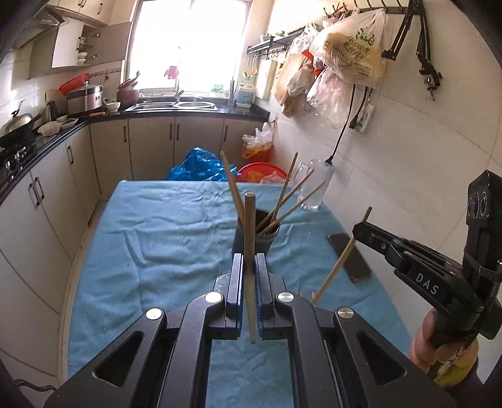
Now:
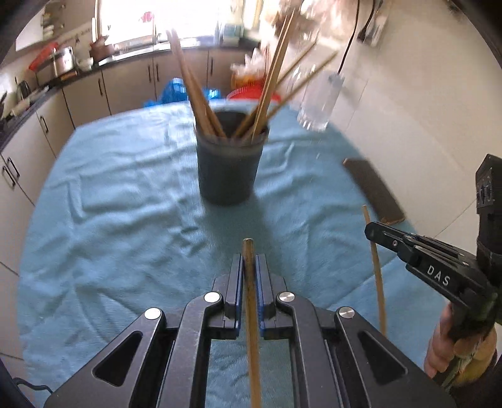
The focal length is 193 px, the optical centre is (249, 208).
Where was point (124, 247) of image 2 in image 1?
[184, 288]
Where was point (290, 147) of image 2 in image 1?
[290, 227]
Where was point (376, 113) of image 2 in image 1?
[360, 192]
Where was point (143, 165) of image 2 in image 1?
[189, 232]
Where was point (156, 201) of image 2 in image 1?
[203, 260]
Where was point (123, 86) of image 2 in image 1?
[145, 138]
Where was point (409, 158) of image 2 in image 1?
[383, 227]
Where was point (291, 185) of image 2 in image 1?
[289, 256]
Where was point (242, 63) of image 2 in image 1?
[253, 135]
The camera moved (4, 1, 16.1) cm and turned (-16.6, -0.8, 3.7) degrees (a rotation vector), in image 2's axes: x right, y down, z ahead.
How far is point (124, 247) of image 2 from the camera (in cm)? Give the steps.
Same point in image 1: (184, 288)
Lens distortion: too large to triangulate
Estimated depth ≈ 19.2 cm
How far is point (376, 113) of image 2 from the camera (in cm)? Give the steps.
Same point in image 1: (360, 192)
Lens distortion: too large to triangulate
Estimated depth ≈ 42.4 cm
